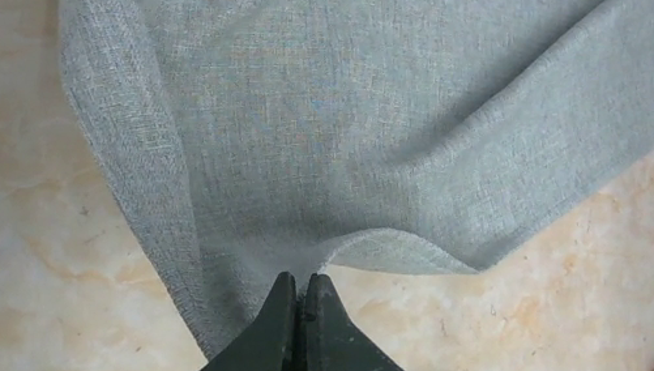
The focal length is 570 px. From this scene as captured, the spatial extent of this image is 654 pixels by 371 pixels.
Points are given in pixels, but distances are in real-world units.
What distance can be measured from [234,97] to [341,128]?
56 millimetres

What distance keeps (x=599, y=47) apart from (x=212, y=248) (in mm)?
278

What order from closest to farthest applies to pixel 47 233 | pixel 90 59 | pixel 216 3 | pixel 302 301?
pixel 302 301 < pixel 90 59 < pixel 47 233 < pixel 216 3

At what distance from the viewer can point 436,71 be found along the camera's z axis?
0.31 meters

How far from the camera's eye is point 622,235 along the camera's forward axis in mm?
395

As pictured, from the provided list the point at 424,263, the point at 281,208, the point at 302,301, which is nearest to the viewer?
the point at 302,301

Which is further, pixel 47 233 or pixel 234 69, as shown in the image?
pixel 234 69

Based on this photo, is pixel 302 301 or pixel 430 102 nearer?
pixel 302 301

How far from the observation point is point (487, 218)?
1.070ft

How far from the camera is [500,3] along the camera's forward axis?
13.15 inches

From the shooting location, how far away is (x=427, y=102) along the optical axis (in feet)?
1.00

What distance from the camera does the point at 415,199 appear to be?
11.68 inches

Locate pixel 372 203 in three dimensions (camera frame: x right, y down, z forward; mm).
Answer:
(23, 9, 286)

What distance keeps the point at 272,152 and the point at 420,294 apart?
115 mm

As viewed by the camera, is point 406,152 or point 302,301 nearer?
point 302,301

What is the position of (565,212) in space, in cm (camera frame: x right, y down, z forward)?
(15.1, 1.7, 36.3)

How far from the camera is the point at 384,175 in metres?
0.29

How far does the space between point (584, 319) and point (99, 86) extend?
33.2 centimetres

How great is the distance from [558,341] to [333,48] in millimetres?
236

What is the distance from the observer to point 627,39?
381 mm

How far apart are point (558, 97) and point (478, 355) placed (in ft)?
0.53

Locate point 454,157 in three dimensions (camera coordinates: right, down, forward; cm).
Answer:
(6.8, -1.5, 30.5)

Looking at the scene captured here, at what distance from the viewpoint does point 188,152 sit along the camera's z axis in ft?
0.78
